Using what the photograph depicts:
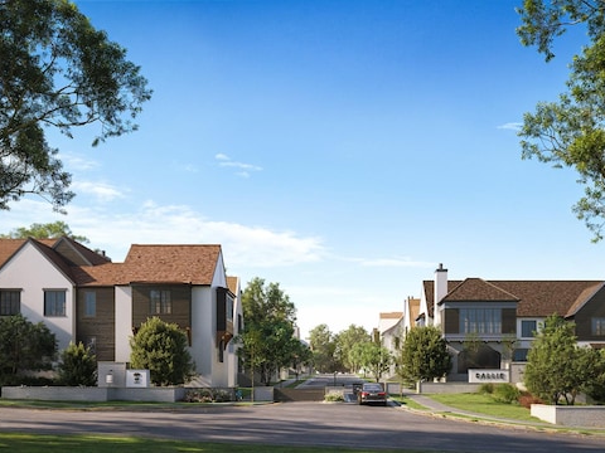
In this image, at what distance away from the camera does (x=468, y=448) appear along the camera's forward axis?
23.7 m

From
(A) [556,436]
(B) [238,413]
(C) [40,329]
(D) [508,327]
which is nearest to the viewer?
(A) [556,436]

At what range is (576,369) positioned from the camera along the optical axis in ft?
126

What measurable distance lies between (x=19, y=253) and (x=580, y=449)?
4443 cm

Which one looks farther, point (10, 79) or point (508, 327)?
point (508, 327)

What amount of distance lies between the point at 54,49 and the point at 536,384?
2934cm

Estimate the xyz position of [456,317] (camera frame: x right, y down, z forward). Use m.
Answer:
(13.42, 7.94, 66.13)

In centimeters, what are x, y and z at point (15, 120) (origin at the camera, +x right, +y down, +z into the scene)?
(-862, -321, 2345)

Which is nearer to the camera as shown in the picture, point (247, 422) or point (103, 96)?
point (103, 96)

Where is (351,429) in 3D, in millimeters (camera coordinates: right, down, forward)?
(1840, 7704, 28964)

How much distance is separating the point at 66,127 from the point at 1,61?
313 cm

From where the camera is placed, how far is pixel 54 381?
49.0 m

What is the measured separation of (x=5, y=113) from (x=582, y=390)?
30788 mm

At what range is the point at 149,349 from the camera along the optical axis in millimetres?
49476

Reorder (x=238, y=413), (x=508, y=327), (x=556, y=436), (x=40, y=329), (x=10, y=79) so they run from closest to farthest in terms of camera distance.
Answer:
1. (x=10, y=79)
2. (x=556, y=436)
3. (x=238, y=413)
4. (x=40, y=329)
5. (x=508, y=327)

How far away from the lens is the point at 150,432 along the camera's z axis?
26187 mm

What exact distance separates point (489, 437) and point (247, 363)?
108ft

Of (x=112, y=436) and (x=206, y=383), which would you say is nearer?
(x=112, y=436)

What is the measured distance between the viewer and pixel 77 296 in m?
56.8

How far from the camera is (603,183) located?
909 inches

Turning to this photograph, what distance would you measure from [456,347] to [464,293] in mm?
4740

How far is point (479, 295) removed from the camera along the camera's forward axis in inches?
2620

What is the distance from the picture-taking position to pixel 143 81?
2457 cm
